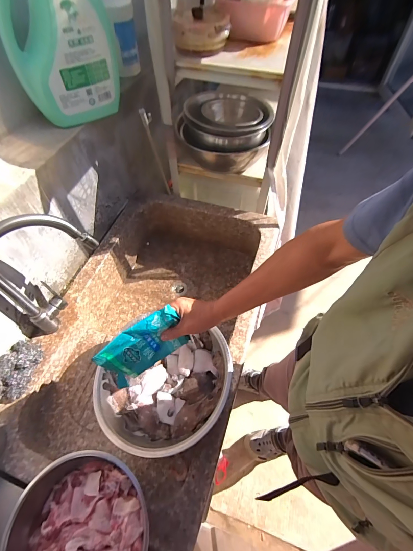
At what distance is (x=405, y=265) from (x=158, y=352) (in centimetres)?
44.1

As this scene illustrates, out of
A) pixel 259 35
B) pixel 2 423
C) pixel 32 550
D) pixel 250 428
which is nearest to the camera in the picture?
pixel 32 550

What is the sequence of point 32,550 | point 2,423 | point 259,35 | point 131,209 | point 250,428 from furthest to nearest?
1. point 250,428
2. point 131,209
3. point 259,35
4. point 2,423
5. point 32,550

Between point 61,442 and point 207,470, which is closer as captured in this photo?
point 207,470

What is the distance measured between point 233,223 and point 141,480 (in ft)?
2.512

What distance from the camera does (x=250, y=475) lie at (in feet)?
3.634

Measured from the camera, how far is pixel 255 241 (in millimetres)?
936

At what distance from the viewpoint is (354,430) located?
10.36 inches

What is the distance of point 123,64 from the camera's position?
78.3 cm

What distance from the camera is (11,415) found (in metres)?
0.608

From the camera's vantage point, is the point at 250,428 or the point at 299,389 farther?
the point at 250,428

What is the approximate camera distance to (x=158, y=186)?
3.535 feet

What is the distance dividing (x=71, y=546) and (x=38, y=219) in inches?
21.95

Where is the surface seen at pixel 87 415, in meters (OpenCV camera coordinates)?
(-0.290, 0.342, 0.649)

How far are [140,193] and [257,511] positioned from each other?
1.333m

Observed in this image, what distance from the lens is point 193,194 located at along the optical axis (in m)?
1.033

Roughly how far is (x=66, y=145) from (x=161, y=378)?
60.5cm

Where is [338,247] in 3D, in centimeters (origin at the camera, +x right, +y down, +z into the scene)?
(19.4, -4.1, 39.0)

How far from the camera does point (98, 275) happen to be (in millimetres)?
828

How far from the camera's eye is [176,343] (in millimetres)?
535

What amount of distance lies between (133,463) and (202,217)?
73.9 centimetres

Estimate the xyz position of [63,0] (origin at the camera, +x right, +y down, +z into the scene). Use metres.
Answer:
(-0.273, -0.522, 0.505)

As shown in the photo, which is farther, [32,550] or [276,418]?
[276,418]
